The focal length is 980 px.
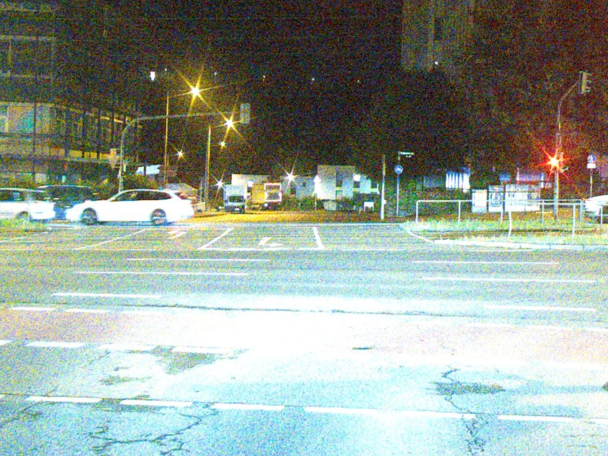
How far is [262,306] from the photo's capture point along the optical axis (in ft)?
42.8

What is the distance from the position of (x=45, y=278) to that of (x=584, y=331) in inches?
362

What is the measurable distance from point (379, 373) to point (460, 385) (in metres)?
0.78

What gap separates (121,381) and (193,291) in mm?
6581

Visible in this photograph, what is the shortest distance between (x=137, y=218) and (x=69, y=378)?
32.8 m

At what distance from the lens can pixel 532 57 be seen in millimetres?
52471

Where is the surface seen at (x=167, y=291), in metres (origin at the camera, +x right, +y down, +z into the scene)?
(-1.98, 0.88, 14.42)

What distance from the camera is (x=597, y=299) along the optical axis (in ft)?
46.5

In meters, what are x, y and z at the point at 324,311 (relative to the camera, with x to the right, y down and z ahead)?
(0.27, 1.01, 12.46)

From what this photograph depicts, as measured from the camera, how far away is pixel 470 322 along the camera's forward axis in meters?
11.8

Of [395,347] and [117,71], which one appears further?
[117,71]

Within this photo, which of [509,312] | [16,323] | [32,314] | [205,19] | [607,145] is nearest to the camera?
[16,323]

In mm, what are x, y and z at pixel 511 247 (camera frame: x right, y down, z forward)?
(5090, 464, 23716)

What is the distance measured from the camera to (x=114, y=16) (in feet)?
239

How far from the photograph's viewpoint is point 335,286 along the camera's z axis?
50.7 ft

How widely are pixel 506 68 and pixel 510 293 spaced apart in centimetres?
4009

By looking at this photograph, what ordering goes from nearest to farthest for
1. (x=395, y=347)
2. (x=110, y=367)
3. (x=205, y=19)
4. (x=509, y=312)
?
(x=110, y=367) < (x=395, y=347) < (x=509, y=312) < (x=205, y=19)

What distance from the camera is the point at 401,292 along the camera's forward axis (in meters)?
14.8

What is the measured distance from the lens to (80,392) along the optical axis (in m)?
7.47

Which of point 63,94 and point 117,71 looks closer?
point 63,94

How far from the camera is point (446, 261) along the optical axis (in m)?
20.2

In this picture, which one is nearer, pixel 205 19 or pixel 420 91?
pixel 205 19

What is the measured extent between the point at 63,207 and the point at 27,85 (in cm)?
2413
